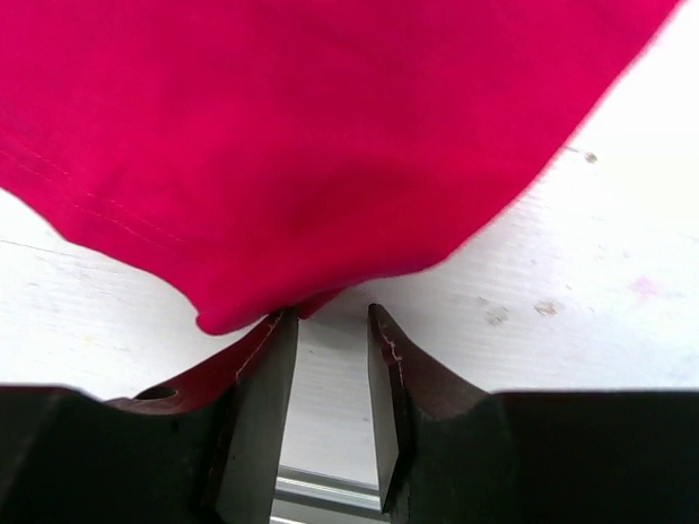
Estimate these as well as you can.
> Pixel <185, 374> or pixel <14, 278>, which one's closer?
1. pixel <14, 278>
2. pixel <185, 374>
2
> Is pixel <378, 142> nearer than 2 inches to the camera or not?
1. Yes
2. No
2
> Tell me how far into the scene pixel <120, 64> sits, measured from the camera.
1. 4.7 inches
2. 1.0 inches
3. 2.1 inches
1
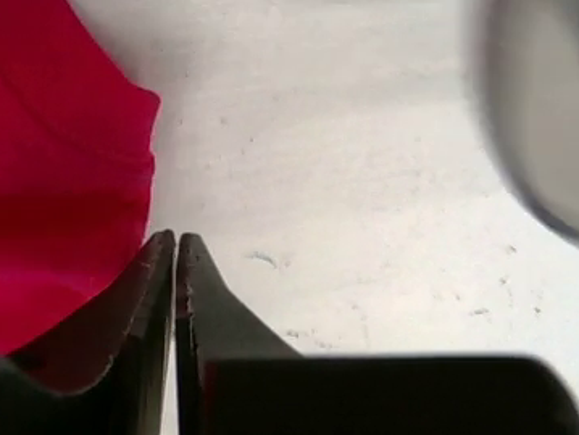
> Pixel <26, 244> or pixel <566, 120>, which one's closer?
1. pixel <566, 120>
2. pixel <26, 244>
2
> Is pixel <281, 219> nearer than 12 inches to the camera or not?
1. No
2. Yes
2
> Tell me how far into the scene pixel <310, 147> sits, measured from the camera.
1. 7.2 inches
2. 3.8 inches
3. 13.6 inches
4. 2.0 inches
1
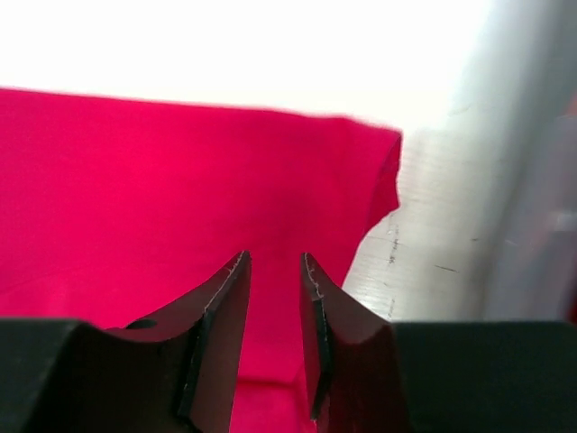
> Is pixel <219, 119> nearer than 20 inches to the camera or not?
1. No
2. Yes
2
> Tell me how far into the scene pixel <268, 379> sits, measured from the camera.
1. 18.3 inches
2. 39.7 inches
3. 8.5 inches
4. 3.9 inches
3
